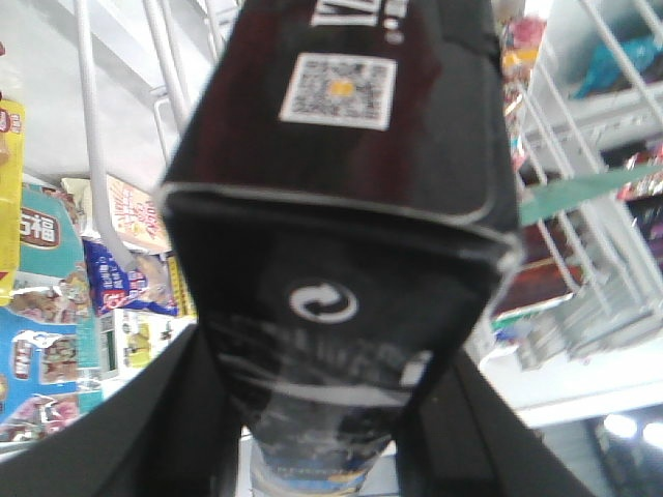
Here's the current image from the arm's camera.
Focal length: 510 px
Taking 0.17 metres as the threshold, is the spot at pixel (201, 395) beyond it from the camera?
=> no
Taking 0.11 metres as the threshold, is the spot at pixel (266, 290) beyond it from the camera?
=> no
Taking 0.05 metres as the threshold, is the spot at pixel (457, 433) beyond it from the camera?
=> yes
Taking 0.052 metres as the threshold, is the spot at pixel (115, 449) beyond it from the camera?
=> yes
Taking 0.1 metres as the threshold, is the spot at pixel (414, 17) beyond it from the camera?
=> no
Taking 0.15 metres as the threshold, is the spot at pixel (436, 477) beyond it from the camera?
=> no
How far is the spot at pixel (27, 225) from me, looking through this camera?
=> approximately 0.574 metres
